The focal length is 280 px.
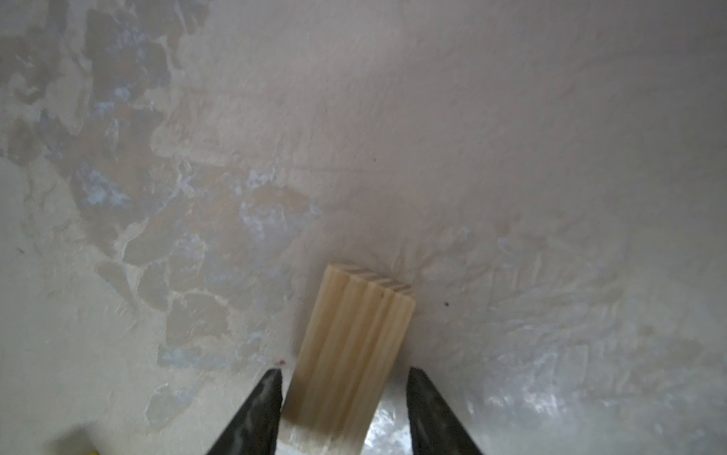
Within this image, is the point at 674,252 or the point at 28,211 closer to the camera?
the point at 674,252

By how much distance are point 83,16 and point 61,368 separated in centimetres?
14.3

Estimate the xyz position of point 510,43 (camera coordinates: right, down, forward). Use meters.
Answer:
(0.046, -0.054, 0.092)

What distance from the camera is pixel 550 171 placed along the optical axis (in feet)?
0.31

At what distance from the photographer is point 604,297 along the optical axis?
94 millimetres

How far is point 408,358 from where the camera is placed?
10.2 cm

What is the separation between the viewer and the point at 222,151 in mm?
104

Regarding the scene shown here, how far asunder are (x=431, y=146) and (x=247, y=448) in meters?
0.09

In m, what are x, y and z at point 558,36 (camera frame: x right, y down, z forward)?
(0.059, -0.055, 0.091)

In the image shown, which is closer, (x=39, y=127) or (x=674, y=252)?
(x=674, y=252)

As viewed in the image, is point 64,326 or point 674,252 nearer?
point 674,252

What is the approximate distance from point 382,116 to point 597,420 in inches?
4.61

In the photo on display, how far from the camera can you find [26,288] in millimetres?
119

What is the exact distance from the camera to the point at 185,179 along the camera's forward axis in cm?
10.7

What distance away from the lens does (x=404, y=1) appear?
0.09 m

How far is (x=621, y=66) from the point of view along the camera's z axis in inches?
3.53

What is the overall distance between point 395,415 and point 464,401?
2.5cm

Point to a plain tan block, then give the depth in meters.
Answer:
(350, 359), 0.089 meters
